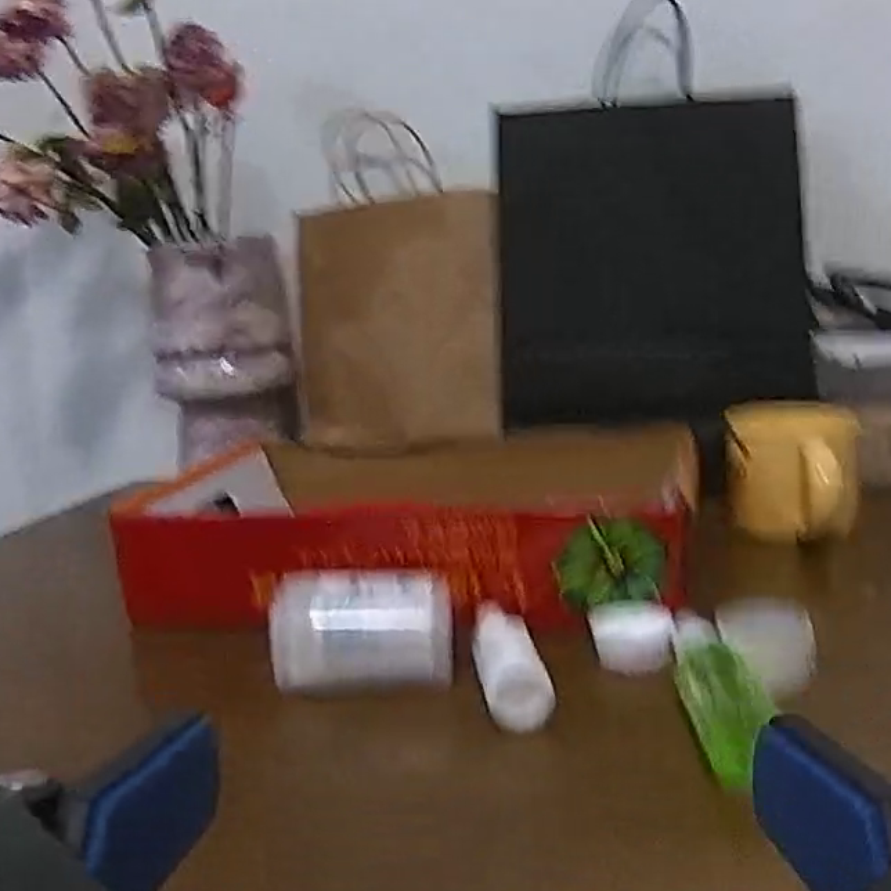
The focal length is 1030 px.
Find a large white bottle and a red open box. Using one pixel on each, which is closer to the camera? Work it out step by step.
Large white bottle: pixel (360, 630), depth ≈ 47.0 cm
Red open box: pixel (404, 547), depth ≈ 54.1 cm
Comparison: 47.0 < 54.1
Answer: large white bottle
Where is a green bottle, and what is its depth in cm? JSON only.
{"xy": [720, 704], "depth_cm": 38.6}
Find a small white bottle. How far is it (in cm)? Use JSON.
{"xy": [511, 668], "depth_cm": 43.4}
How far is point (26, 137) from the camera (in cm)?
104.3
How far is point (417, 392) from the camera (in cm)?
91.0
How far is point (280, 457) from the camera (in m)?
0.79
